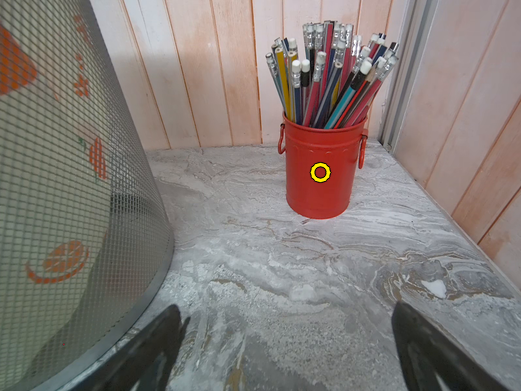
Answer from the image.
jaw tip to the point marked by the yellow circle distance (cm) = 17.5
